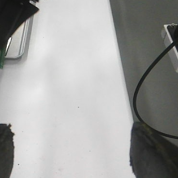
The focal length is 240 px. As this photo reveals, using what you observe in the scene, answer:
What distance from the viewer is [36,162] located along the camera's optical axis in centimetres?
31.6

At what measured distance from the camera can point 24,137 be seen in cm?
33.6

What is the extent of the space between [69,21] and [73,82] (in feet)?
0.555

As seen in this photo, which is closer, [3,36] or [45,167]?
[3,36]

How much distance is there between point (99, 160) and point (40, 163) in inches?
3.11

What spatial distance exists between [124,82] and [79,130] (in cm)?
12.3

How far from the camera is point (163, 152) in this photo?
0.087 meters

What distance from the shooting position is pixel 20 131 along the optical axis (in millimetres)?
341

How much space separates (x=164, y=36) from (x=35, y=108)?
31.6 centimetres

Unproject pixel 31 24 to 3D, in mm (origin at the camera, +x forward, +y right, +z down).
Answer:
(491, -121, -137)

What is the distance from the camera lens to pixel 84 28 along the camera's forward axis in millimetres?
497

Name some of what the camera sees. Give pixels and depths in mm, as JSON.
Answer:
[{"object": "tray", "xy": [16, 56], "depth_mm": 424}]

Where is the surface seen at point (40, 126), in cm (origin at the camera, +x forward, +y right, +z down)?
(34.9, -7.1, 5.6)

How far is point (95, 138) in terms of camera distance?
1.137 ft

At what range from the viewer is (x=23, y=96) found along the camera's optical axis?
379 mm

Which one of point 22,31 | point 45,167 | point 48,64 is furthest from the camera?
point 22,31

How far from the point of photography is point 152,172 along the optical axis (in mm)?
94

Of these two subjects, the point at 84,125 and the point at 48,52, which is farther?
the point at 48,52
